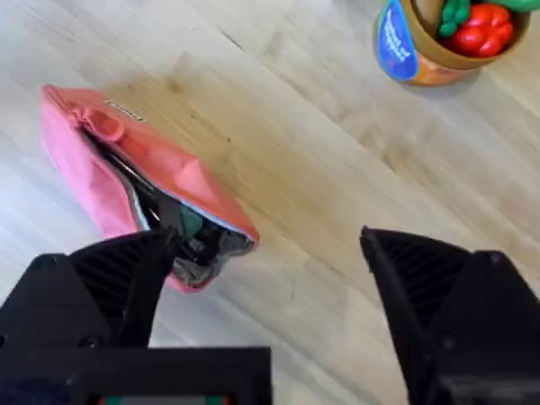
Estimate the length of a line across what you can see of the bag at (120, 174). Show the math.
Real span ≈ 20.4 cm
Opposite edges: (42, 116), (229, 256)
Span in pixels = √((229 − 42)² + (256 − 116)²) = 234 px
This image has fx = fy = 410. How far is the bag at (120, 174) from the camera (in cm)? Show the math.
Depth = focal length × real span ÷ span in pixels = 410 × 20.4 ÷ 234 = 35.7 cm
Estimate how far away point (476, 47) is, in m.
0.413
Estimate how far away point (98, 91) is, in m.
0.420
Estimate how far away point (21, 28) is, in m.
0.418
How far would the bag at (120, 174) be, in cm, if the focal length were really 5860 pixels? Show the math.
Depth = focal length × real span ÷ span in pixels = 5860 × 20.4 ÷ 234 = 510.9 cm
